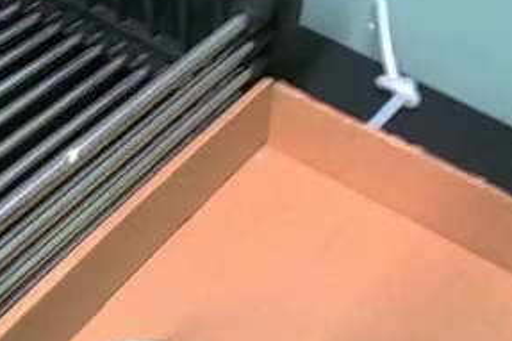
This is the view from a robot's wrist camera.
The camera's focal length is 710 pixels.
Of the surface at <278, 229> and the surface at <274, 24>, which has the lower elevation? The surface at <278, 229>
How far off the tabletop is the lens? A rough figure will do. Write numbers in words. Two hundred fifty-two millimetres
